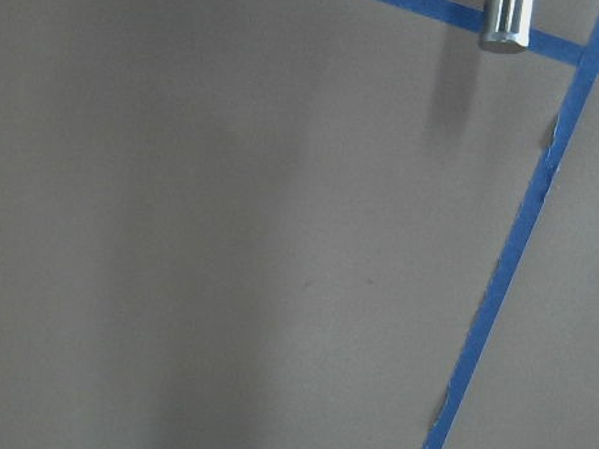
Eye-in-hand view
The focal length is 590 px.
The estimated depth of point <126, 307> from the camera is 31.6 cm.
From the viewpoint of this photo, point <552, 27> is 27.9 cm away.
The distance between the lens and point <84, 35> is 29.2 cm.
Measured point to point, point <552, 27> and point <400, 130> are 8.5 cm apart.
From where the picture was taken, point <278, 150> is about 29.6 cm away.
